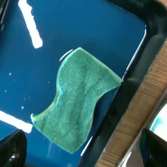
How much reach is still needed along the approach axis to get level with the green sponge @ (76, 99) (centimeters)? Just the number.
7.9
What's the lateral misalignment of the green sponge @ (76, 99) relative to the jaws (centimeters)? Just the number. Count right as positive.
-0.8
